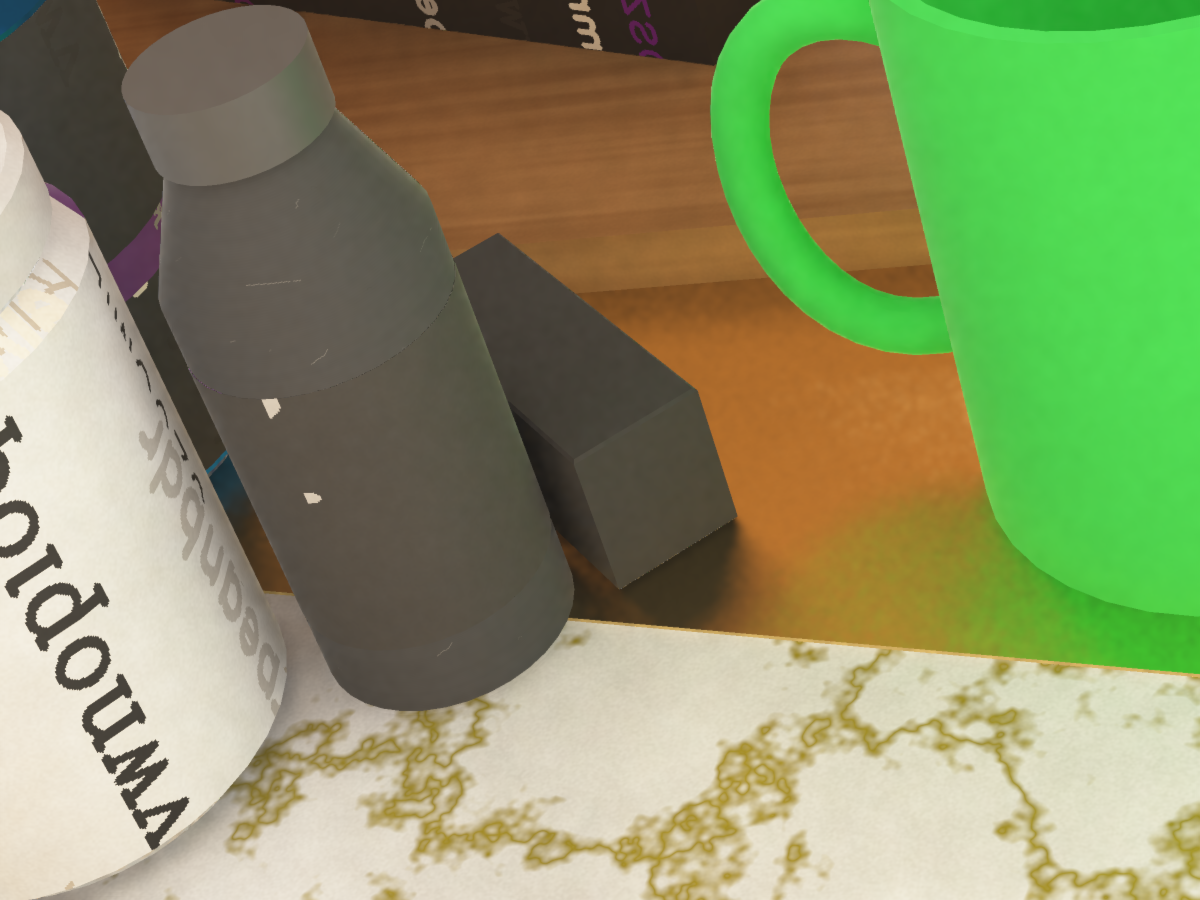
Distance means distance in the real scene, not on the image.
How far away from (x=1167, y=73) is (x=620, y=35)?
0.773ft

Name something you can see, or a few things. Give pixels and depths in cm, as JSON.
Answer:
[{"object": "mug", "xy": [1025, 255], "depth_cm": 38.9}]

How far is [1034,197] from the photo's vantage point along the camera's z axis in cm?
38.0

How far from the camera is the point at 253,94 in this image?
0.39 meters

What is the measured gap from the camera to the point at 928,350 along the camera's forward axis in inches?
17.94

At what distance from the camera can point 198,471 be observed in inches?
17.43

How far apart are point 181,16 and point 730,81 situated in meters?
0.26

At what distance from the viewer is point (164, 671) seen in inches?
16.87

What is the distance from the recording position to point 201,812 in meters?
0.44

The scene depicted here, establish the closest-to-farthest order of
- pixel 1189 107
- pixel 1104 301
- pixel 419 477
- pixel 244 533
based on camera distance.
pixel 1189 107 < pixel 1104 301 < pixel 419 477 < pixel 244 533

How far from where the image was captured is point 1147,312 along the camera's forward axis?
38.5 centimetres

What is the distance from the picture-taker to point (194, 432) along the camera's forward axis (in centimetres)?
51.5

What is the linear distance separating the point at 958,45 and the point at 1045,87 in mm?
14

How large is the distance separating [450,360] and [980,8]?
0.345ft

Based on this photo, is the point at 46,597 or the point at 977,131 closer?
the point at 977,131

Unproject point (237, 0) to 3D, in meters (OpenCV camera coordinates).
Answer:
(-0.090, -0.111, 0.653)

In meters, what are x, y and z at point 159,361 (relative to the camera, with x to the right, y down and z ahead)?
(-0.084, -0.017, 0.504)

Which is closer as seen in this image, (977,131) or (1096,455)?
(977,131)
